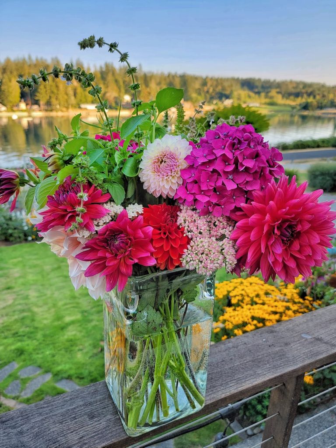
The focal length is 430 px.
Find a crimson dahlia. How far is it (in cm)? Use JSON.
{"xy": [118, 250], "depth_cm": 48.9}
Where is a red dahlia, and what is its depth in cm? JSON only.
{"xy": [166, 235], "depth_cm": 51.9}
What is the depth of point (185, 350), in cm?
64.0
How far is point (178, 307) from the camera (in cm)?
60.7
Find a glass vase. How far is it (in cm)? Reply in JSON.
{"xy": [157, 347], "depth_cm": 60.4}
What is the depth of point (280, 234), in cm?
50.1
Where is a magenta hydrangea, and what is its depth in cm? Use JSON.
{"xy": [228, 169], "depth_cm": 50.4}
